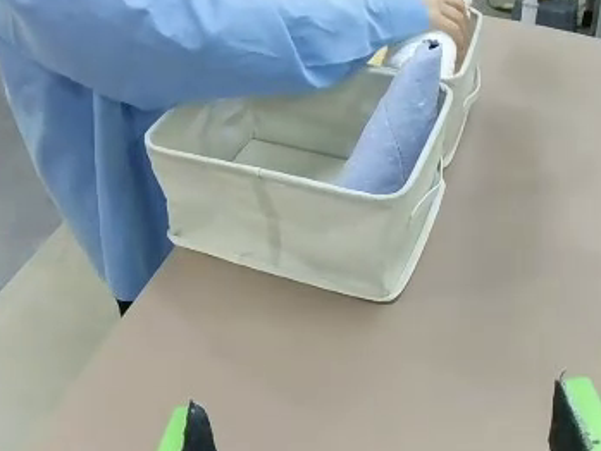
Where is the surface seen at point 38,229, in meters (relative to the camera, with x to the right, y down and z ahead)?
(-0.923, 0.014, 2.070)

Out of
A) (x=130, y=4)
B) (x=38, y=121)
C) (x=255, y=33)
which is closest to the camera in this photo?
(x=130, y=4)

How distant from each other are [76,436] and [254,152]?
0.43 m

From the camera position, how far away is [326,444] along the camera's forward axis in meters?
0.52

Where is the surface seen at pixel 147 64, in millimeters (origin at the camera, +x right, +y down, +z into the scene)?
(-141, -148, 550)

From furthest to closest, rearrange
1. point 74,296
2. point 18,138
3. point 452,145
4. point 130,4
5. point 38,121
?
point 18,138 > point 74,296 > point 452,145 > point 38,121 > point 130,4

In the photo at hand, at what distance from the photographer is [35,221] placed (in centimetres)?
211.1

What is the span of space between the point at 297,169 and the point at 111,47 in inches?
12.41

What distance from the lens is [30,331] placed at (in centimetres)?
173.3

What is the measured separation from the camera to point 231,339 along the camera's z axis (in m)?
0.60

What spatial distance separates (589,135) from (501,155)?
0.516ft

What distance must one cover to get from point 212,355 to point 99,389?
0.12 metres

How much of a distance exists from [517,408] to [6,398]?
1.48 m

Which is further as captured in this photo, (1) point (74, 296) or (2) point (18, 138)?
(2) point (18, 138)

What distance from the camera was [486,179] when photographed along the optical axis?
76.3 centimetres

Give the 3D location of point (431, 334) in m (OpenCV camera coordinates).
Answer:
(0.128, 0.107, 0.596)

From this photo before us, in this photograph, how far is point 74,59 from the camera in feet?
1.80

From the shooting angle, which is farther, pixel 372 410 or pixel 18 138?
pixel 18 138

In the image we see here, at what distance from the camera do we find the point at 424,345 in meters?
0.59

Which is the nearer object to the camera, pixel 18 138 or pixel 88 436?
pixel 88 436

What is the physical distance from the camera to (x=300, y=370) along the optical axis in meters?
0.57

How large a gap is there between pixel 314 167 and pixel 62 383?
116.2 cm

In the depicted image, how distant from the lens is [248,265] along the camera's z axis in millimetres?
672
